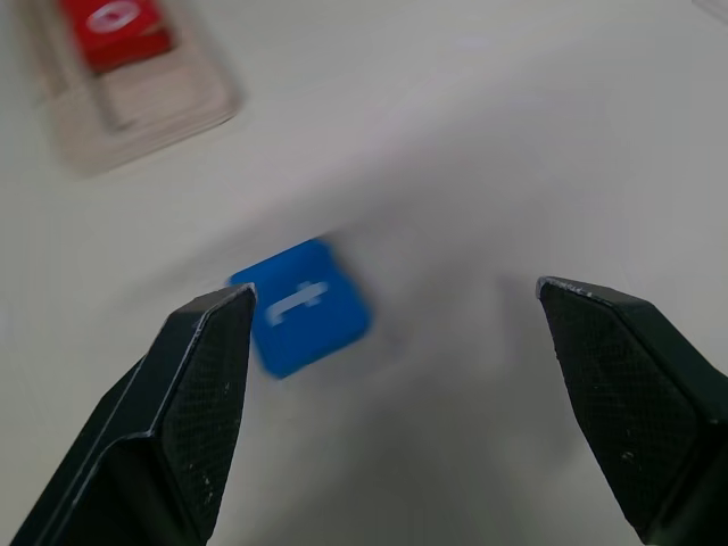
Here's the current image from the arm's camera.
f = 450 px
Operator: Could you estimate how far the surface at (333, 304) is from the camera?
A. 0.120 m
B. 0.237 m
Robot: A
Operator: The surface at (386, 281) is how far from the surface at (625, 393)?
A. 0.067 m
B. 0.038 m
Robot: A
Operator: The surface at (625, 393) is how far from the camera?
A. 0.039 m
B. 0.070 m
Robot: B
Operator: Between the surface at (333, 304) and the surface at (386, 427), what's the distance?
A. 0.074 m
B. 0.034 m
Robot: B
Operator: Can you tell how much farther the camera is from the surface at (127, 74) than from the surface at (386, 281)?
A. 0.119 m
B. 0.034 m
C. 0.063 m
D. 0.222 m
Robot: B
